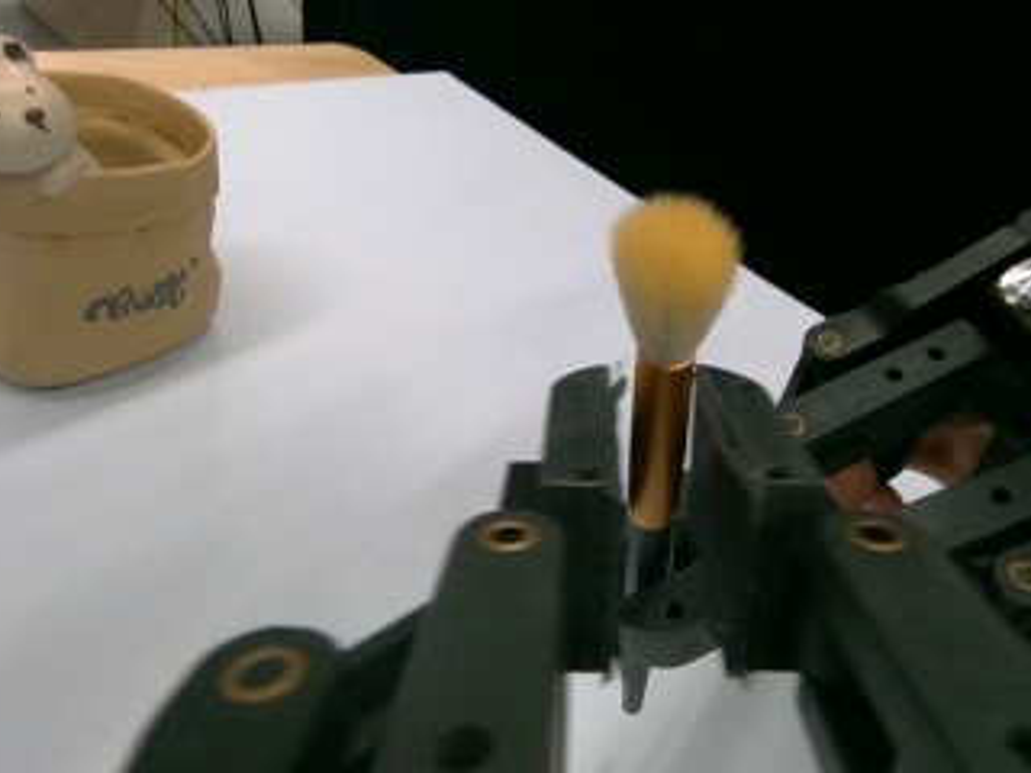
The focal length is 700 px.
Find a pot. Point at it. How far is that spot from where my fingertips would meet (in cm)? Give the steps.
Where the fingertips would meet: at (640, 433), depth: about 11.4 cm
Pot: at (62, 227), depth: about 19.6 cm
Forward = object depth - fingertip depth = 19.6 - 11.4 = 8.2 cm
Right of the fingertips: about -15.6 cm
Down from the fingertips: about -5.3 cm
Straight-line distance = sqrt(forward^2 + right^2 + down^2) = sqrt(8.2^2 + (-15.6)^2 + (-5.3)^2) = 18.4 cm
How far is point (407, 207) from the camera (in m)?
0.386
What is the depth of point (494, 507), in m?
0.254
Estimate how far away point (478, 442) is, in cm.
27.5
